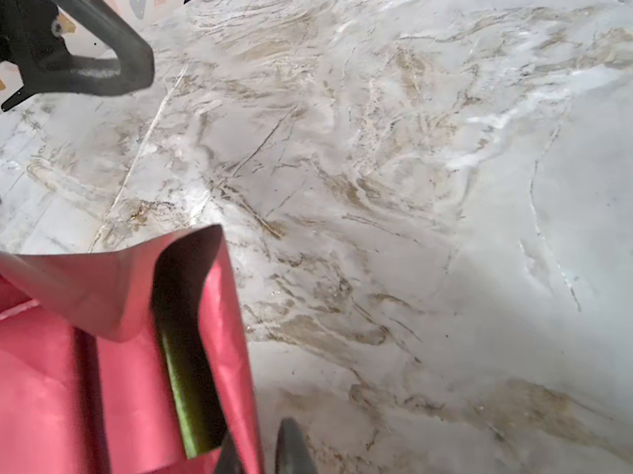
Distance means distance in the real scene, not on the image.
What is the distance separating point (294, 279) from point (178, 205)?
0.425ft

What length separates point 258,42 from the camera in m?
0.463

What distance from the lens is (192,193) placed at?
351 mm

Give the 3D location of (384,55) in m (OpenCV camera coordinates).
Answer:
(0.062, -0.162, 0.399)

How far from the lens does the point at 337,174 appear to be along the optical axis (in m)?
0.329

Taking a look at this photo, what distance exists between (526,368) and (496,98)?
19.5 cm

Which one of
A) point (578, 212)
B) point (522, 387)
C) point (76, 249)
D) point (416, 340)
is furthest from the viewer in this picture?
point (76, 249)

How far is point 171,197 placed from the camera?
0.354 m

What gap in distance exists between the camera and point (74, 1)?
0.432ft

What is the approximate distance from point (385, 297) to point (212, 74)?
12.36 inches

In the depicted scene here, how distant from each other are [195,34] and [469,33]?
322 mm

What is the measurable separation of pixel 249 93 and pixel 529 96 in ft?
0.796

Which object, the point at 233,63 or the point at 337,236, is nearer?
the point at 337,236

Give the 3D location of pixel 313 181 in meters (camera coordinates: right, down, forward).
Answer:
(-0.004, -0.041, 0.330)

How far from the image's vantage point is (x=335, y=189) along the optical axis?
322mm

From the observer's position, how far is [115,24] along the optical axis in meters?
0.134

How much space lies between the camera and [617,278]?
249mm

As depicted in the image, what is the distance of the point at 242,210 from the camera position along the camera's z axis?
0.329 m

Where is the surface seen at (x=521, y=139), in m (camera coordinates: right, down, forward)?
(0.141, -0.065, 0.312)

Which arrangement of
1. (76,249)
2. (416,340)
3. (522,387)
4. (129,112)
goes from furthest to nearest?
(129,112) → (76,249) → (416,340) → (522,387)

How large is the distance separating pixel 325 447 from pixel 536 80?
29.0 centimetres

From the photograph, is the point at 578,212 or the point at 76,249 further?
the point at 76,249

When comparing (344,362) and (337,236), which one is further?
(337,236)
